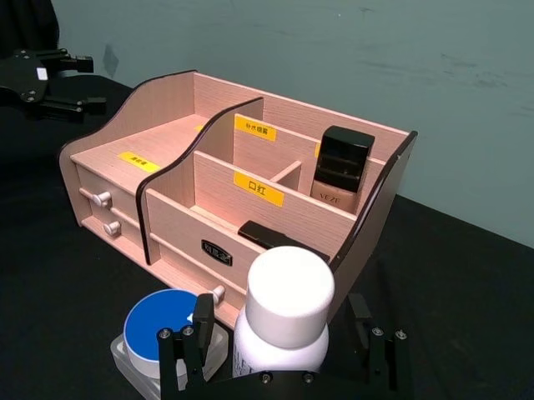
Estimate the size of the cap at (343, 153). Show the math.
Real span: about 4.5 cm
Opposite edges: (333, 185), (351, 130)
Span in the image = sqrt((351 - 333)^2 + (185 - 130)^2) = 58 px
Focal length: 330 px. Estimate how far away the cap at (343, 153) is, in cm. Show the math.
Depth = focal length * real span / span in the image = 330 * 4.5 / 58 = 25.6 cm
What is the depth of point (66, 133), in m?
0.543
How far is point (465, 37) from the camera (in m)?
0.360
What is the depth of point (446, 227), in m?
0.409
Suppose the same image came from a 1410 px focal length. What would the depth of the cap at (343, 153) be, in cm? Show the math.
Depth = focal length * real span / span in the image = 1410 * 4.5 / 58 = 109.4 cm
